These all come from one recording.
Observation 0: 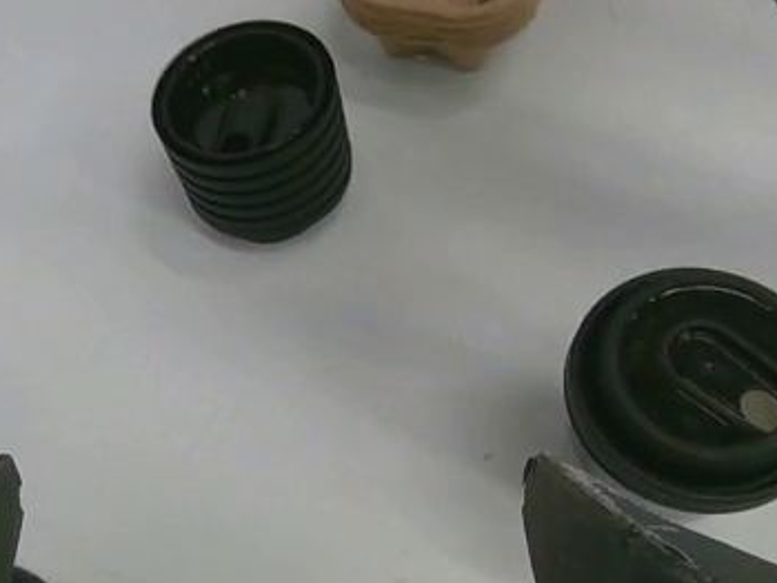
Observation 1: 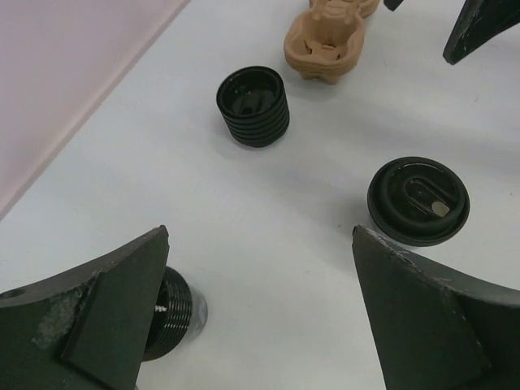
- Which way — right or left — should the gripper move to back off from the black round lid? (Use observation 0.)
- Left.
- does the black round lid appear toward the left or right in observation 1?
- Right.
